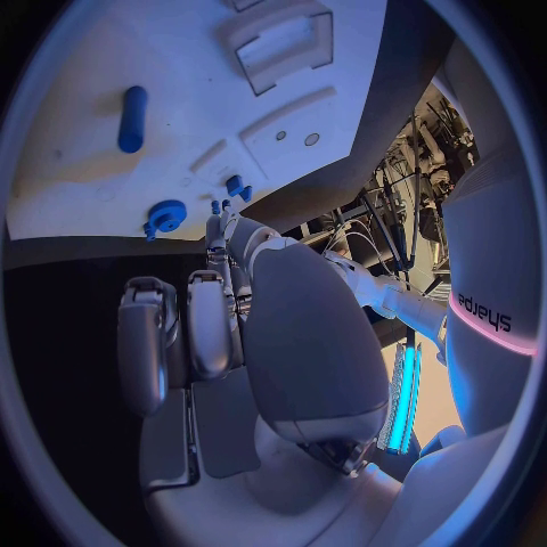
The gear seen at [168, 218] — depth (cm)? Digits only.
19
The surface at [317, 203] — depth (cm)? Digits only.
48
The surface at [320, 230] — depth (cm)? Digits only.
175
